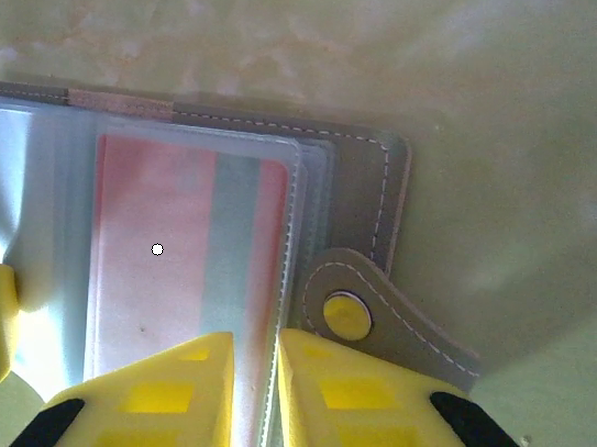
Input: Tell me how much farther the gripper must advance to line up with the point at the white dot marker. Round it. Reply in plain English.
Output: Looking down the gripper's axis, the fingertips are behind the point at the white dot marker by 3 cm.
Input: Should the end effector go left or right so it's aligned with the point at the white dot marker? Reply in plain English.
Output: To line up with the point at the white dot marker, the gripper must shift left.
